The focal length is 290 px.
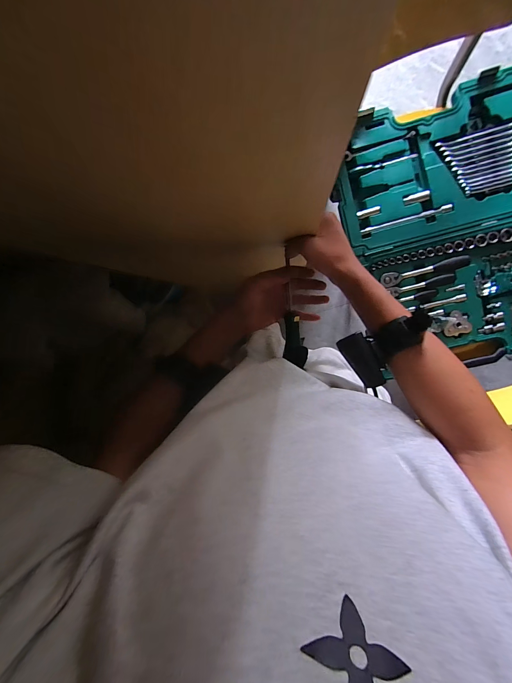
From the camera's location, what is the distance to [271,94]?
1301 mm

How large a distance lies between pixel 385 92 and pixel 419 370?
1368 millimetres

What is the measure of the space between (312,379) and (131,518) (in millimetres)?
261

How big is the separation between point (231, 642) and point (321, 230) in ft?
1.300

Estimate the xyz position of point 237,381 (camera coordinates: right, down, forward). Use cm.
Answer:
(-2.1, 4.6, 33.2)

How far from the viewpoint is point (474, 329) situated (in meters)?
0.837

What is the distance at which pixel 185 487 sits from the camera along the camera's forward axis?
197 mm

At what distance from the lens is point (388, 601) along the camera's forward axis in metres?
0.152

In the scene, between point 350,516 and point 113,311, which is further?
point 113,311

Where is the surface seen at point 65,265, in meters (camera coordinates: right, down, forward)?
(-0.513, -0.204, 0.795)

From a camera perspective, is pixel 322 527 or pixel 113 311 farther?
pixel 113 311

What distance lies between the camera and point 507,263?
2.684 ft

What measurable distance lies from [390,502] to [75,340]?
954 millimetres

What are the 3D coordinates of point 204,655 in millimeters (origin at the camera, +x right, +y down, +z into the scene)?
(-22, 132, 124)

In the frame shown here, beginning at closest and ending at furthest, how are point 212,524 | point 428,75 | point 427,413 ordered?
point 212,524 → point 427,413 → point 428,75

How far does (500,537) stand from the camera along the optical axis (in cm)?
20.9

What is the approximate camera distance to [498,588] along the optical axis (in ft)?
0.560

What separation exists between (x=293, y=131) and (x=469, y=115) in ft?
2.499

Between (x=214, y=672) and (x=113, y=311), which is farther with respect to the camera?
(x=113, y=311)

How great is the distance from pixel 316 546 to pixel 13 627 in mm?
148

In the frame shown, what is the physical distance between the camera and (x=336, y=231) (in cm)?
39.3

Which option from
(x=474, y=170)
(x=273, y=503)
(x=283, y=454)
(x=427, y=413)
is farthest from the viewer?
(x=474, y=170)

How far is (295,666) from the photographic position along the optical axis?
12.4 centimetres
